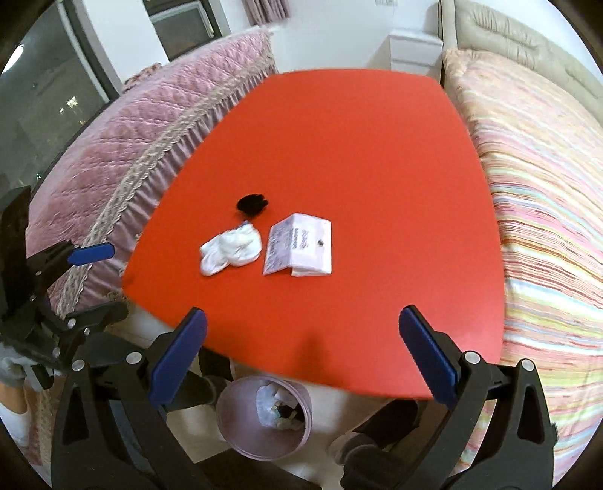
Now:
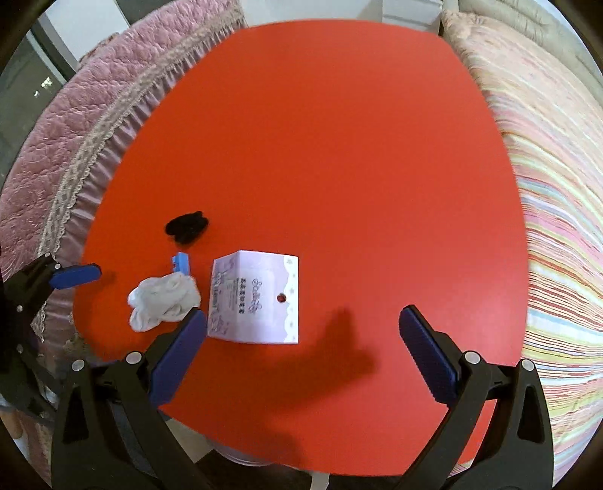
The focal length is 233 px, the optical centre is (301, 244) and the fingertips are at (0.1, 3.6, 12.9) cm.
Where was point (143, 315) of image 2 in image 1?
[214, 258]
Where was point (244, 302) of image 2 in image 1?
[296, 241]
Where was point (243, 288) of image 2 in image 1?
[296, 233]
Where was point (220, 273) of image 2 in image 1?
[277, 231]
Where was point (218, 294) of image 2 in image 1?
[275, 244]
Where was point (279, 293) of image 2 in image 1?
[319, 239]
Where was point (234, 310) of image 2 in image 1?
[289, 247]
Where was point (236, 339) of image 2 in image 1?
[290, 264]
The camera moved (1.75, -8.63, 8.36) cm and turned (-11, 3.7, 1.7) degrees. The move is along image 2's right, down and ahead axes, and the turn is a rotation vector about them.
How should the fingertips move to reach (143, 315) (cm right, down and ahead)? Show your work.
Same point in image 1: (214, 258)
Lens distortion: too large to triangulate
Estimated depth ≈ 15.2 cm
Right of the camera ≈ -13.0 cm
Down from the camera ≈ 5.8 cm
Offset = (right, down, depth) − fingertips = (-13.0, 5.8, 15.2) − (0.1, 3.6, 12.9) = (-13.1, 2.2, 2.3) cm
If I closed now, would that point be between the fingertips? no
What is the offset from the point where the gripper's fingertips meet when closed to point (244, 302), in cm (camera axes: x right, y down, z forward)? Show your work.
Same point in image 1: (296, 241)
Lens distortion: small
Without the rotation = (296, 241) rotated by (11, -3.7, -1.7) degrees = (280, 196)
Disparity in y = 196 − 302 = -106 px
Pixels from centre = 196 − 244 = -48 px
Depth = (focal length × move down − pixels from centre × move ahead) / disparity = (233 × (-8.63) − (-48) × 8.36) / (-106) = (-2010.79 − (-401.28)) / (-106) = -1609.51 / (-106) = 15.2 cm
Right of the camera ≈ -3.9 cm
Down from the camera ≈ 3.9 cm
Offset = (right, down, depth) − fingertips = (-3.9, 3.9, 15.2) − (0.1, 3.6, 12.9) = (-4.0, 0.3, 2.3) cm
If I closed now, would that point be between the fingertips? no
